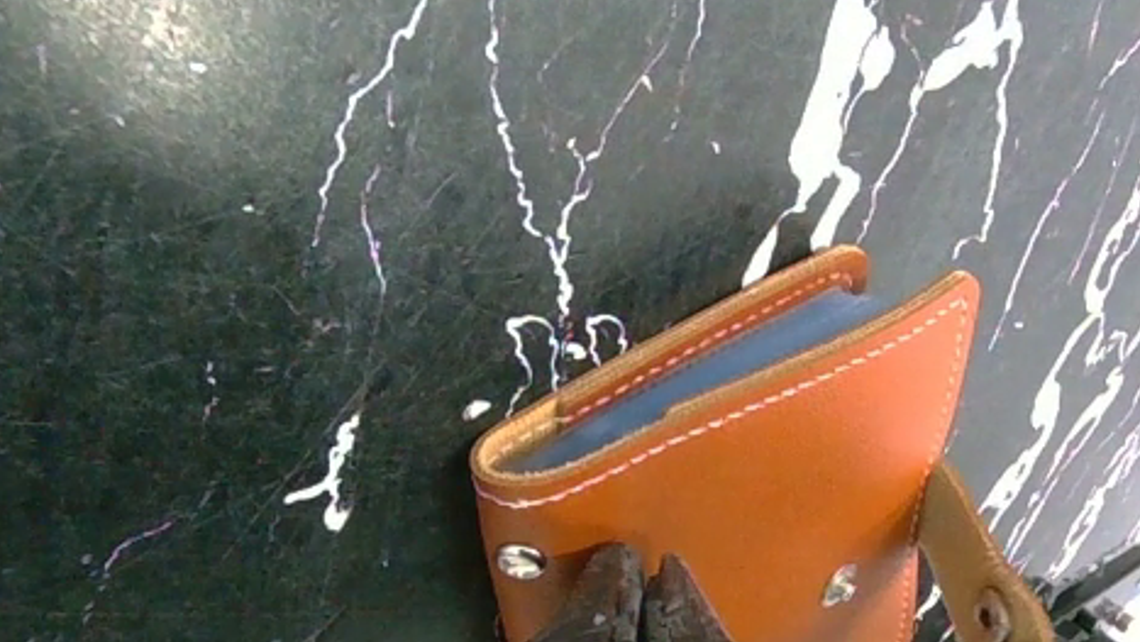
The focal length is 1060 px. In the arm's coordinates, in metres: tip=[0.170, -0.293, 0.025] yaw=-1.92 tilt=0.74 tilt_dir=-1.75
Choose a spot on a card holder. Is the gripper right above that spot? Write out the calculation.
Card holder: at (738, 452)
Spot straight below the gripper: (575, 510)
Gap right in the image ~ 0.014 m
Gap up in the image ~ 0.016 m
Image right, in the arm's axes = (cos(yaw), sin(yaw)) = (cos(-1.92), sin(-1.92)) = (-0.342, -0.940)
Image up, in the arm's axes = (-sin(yaw), cos(yaw)) = (0.940, -0.342)
Move = gap right * image right + gap up * image up = 0.014 * (-0.342, -0.940) + 0.016 * (0.940, -0.342) = (0.010, -0.019) m
Target = tip + move = (0.170, -0.293) + (0.010, -0.019) = (0.180, -0.312) m
Distance to move = sqrt(0.010**2 + (-0.019)**2) = 0.021 m
Lined up (within 0.02 m)? 0.021 >= 0.02, so no
